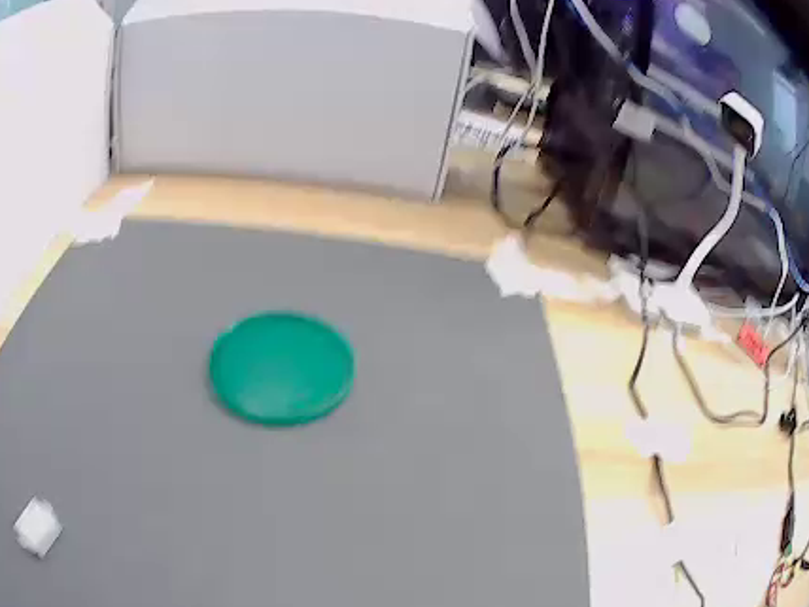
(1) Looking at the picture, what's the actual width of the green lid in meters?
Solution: 0.086 metres
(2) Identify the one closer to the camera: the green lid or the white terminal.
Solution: The white terminal
